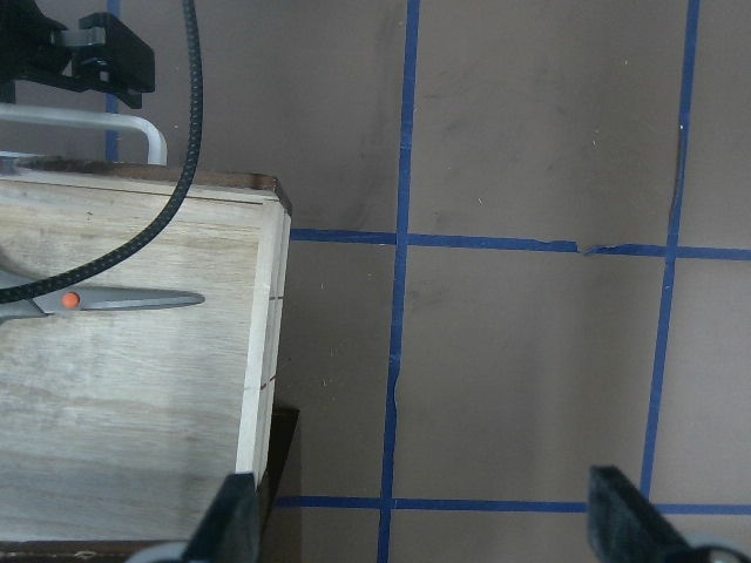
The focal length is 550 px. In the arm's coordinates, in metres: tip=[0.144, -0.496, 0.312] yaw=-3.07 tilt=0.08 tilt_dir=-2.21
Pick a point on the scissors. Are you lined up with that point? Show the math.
Scissors: pixel (74, 298)
Going straight down, the gripper lands at: (377, 333)
Gap right in the image: about -0.196 m
Gap up in the image: about 0.043 m
Image right, in the arm's axes = (cos(yaw), sin(yaw)) = (cos(-3.07), sin(-3.07)) = (-0.997, -0.072)
Image up, in the arm's axes = (-sin(yaw), cos(yaw)) = (0.072, -0.997)
Move = gap right * image right + gap up * image up = -0.196 * (-0.997, -0.072) + 0.043 * (0.072, -0.997) = (0.199, -0.029) m
Target = tip + move = (0.144, -0.496) + (0.199, -0.029) = (0.343, -0.525) m
Length of the move = sqrt(0.199^2 + (-0.029)^2) = 0.201 m
Lined up (within 0.02 m)? 0.201 >= 0.02, so no
